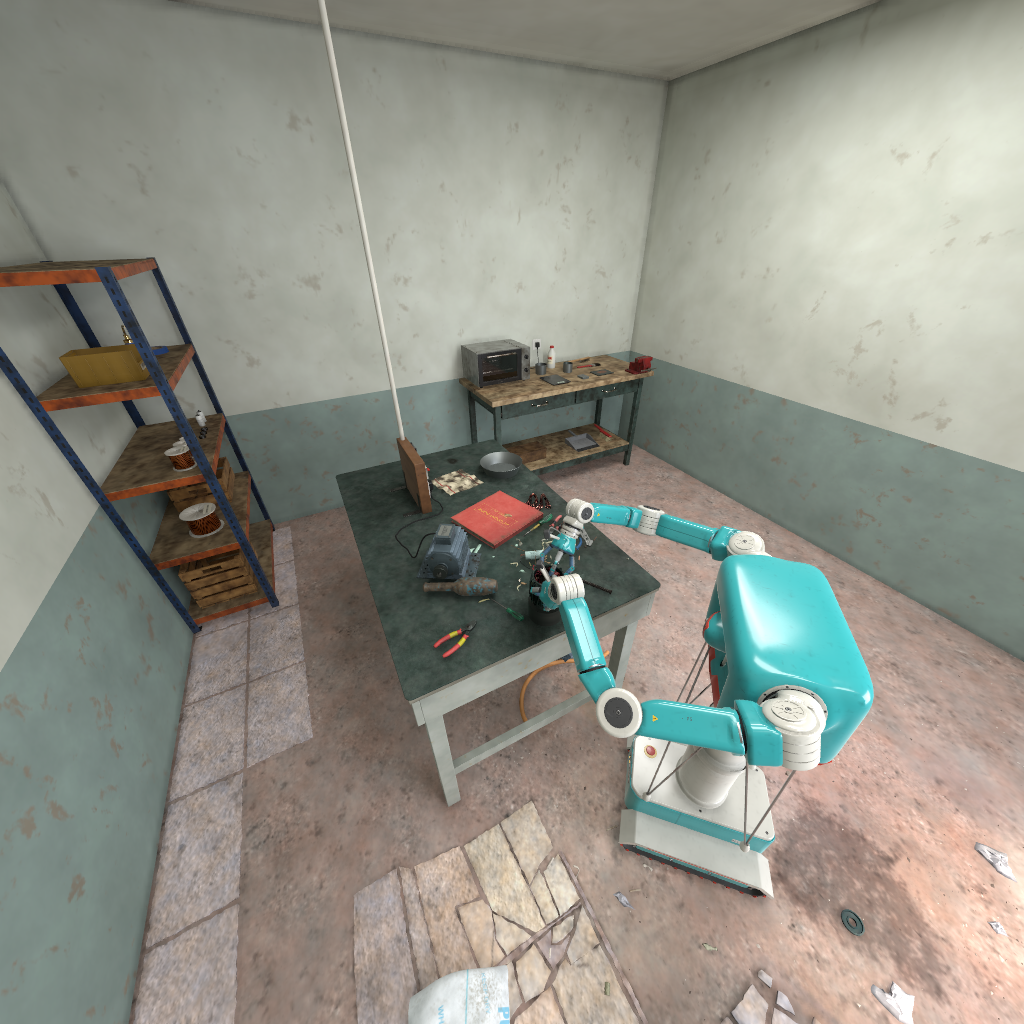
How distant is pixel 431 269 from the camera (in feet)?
9.209

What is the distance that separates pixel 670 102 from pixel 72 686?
4.708 meters

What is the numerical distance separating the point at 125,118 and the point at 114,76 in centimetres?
14.2

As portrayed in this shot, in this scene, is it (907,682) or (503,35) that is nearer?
(907,682)

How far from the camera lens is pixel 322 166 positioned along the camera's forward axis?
7.521 feet

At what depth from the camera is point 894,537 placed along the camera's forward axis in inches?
96.34

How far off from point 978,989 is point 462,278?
398.0 cm

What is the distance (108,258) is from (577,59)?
2949 mm

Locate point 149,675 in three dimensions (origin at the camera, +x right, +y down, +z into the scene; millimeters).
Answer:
(-1615, 729, 1793)

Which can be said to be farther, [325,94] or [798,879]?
[325,94]

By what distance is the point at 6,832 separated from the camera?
1.008 m

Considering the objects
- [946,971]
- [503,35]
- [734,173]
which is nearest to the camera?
[946,971]

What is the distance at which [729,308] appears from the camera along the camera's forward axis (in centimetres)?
296.2

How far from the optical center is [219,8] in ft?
6.118

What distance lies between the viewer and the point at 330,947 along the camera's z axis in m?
1.296

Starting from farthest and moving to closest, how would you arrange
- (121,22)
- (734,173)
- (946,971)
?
(734,173) > (121,22) > (946,971)

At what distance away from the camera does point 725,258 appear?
2888mm

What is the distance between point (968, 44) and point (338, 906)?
4228mm

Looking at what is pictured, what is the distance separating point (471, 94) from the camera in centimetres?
243.3

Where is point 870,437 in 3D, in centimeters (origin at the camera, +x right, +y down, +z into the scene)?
(215.3, -44.7, 241.6)

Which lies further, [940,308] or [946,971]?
[940,308]

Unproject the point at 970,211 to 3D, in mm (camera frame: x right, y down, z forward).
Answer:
(2102, -1378, 1844)

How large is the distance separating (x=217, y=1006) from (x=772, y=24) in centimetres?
470.9
